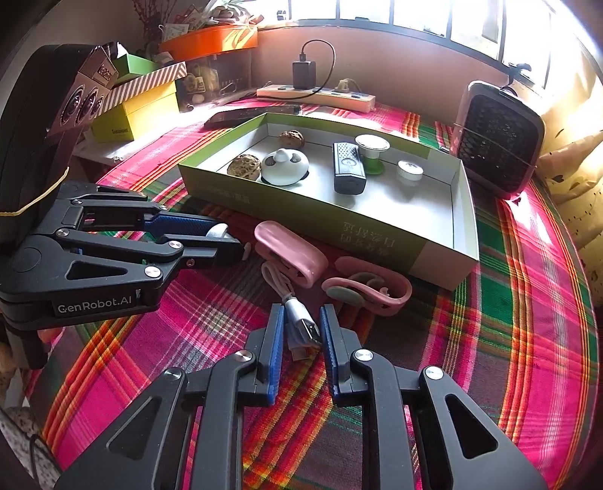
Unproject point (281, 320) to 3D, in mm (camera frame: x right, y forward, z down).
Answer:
(-8, 103, 31)

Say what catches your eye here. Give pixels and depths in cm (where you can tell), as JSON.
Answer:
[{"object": "pink cable", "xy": [302, 330]}, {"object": "pink case", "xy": [290, 253], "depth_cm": 13.0}]

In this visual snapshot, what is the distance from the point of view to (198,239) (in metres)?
0.120

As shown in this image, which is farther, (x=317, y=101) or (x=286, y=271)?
(x=317, y=101)

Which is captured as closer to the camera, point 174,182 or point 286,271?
point 286,271

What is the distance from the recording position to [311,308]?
13.2cm

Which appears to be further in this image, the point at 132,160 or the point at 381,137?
the point at 132,160

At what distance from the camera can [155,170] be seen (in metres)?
0.247

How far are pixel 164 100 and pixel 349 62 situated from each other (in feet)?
1.477

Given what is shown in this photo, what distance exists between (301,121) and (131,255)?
23.6 cm

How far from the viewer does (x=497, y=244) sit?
0.160m

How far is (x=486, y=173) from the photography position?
19.8cm

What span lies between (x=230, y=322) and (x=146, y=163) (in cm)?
28.6

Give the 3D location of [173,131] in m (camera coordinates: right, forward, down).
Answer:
(-0.232, 0.339, -0.224)

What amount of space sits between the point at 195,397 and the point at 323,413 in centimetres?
6.5

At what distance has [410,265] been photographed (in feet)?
0.444

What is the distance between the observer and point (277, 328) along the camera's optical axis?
0.318 ft

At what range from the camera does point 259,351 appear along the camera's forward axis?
0.083 meters
